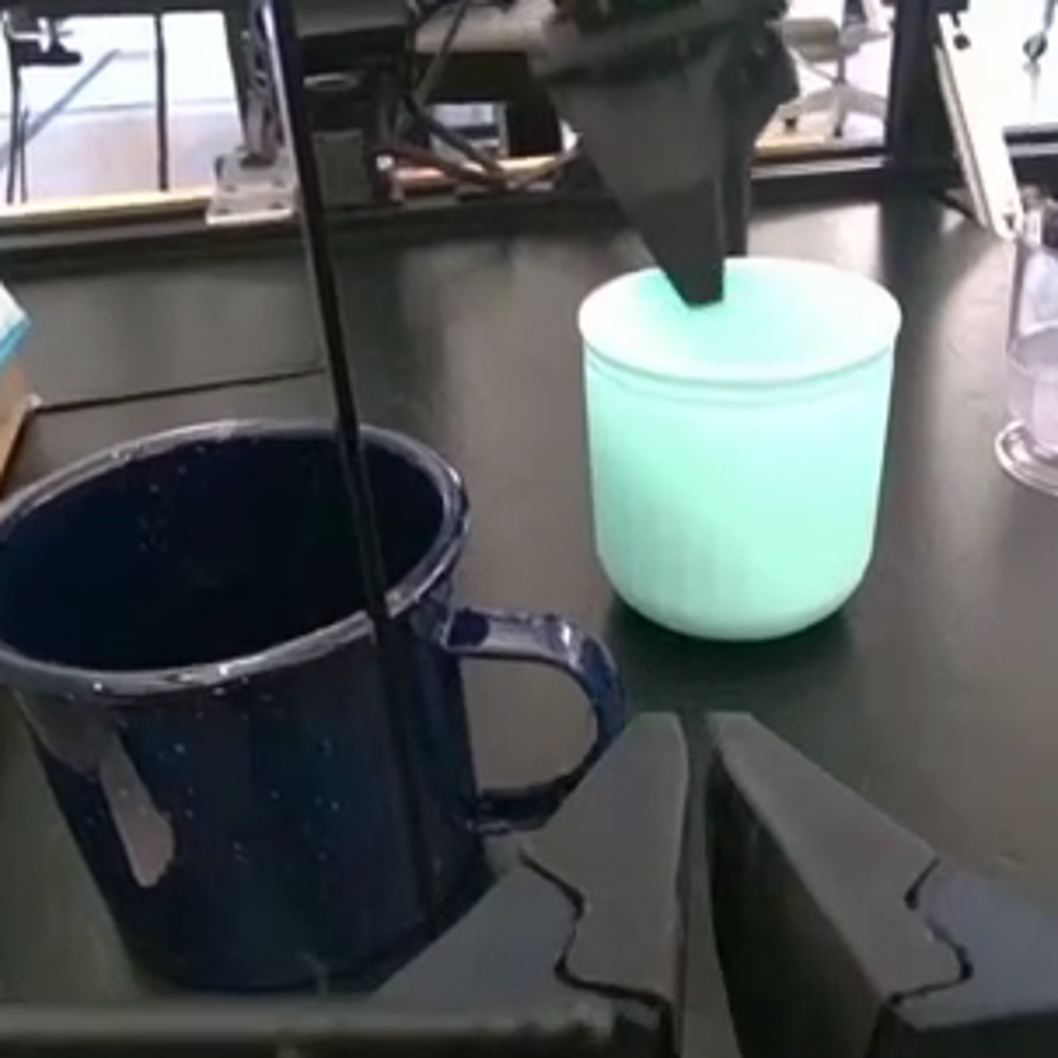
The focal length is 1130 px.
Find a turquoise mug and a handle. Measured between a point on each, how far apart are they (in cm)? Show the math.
Turquoise mug: pixel (741, 385), depth ~ 28.0 cm
Handle: pixel (501, 637), depth ~ 23.3 cm
Gap in the image plane ~ 8.2 cm
Depth gap = 28.0 - 23.3 = 4.7 cm
Total distance = sqrt(gap in the image plane**2 + depth gap**2) = sqrt(8.2**2 + 4.7**2) = 9.5 cm
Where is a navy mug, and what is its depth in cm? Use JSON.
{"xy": [151, 595], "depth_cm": 26.8}
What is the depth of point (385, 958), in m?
0.25
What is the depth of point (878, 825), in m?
0.08
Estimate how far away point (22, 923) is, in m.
0.26
